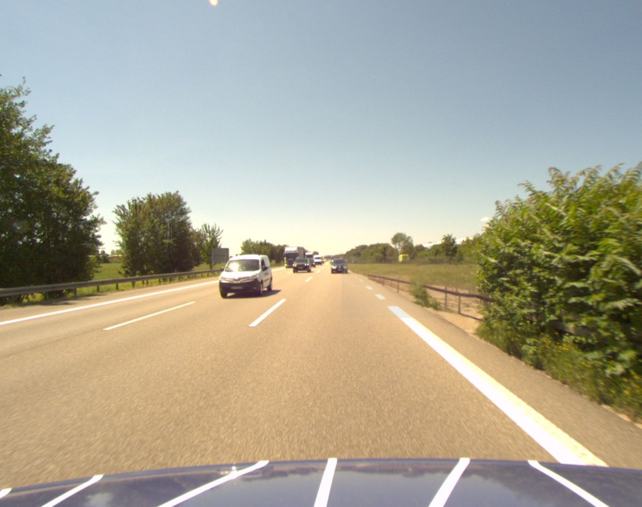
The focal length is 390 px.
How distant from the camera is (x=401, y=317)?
1057cm

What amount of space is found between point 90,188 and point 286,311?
20.7m

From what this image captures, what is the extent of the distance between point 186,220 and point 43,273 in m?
22.8

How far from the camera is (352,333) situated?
8.33 metres

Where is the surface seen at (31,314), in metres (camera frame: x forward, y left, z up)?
(14.07, 10.20, -2.18)

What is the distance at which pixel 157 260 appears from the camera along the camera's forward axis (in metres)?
39.4

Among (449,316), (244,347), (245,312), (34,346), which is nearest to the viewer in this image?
(244,347)

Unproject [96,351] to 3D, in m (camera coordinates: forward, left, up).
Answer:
(7.73, 4.38, -1.91)

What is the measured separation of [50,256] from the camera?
80.4 feet

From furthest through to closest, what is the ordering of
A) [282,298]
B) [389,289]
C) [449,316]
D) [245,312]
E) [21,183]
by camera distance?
[21,183]
[389,289]
[282,298]
[245,312]
[449,316]

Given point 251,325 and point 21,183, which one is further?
point 21,183

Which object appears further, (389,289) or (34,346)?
(389,289)

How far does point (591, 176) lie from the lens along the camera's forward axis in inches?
216

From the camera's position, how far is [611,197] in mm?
4594

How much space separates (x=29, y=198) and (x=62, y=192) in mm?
1675

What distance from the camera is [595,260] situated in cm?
443

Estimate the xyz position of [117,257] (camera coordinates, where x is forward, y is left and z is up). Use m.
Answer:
(36.35, 18.53, -0.41)

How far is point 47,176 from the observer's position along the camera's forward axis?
2424 cm

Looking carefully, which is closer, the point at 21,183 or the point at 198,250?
the point at 21,183

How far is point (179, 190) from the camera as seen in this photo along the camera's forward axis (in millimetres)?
44512

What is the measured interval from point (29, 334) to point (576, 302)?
1157 cm

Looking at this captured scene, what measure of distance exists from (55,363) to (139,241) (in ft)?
108

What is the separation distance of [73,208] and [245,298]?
14.7m
